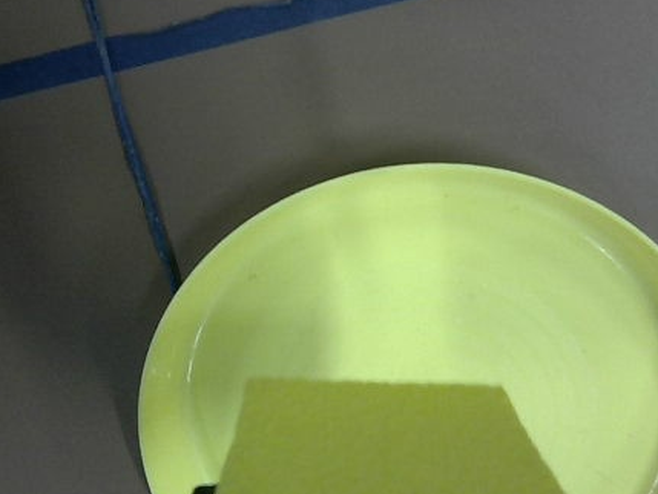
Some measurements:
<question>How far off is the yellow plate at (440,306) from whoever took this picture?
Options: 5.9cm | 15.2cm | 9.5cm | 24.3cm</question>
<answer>24.3cm</answer>
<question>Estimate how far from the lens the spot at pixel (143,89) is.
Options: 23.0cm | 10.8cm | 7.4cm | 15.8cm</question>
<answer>23.0cm</answer>
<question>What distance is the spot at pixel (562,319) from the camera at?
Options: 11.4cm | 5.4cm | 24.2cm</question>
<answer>24.2cm</answer>
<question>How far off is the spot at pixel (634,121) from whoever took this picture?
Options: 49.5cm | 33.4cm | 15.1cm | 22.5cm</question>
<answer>22.5cm</answer>
